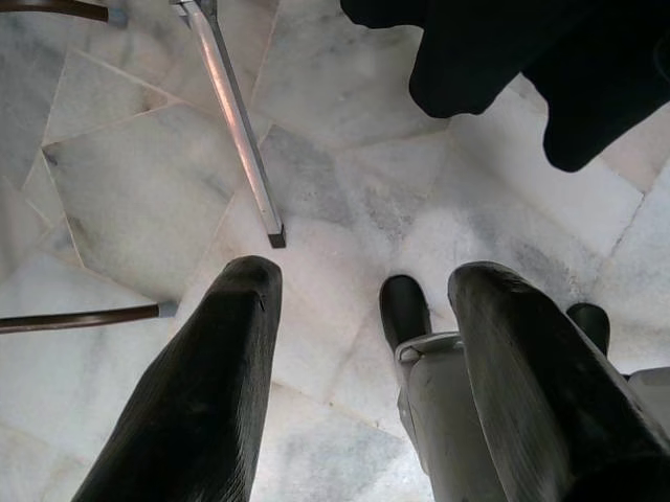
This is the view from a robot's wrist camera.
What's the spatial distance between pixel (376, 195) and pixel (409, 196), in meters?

0.051

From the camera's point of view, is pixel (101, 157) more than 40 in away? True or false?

false

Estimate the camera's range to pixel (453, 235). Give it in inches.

25.4

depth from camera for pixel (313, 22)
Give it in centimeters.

65.5

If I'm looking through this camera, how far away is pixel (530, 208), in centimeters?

63.9

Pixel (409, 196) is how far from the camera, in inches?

25.5

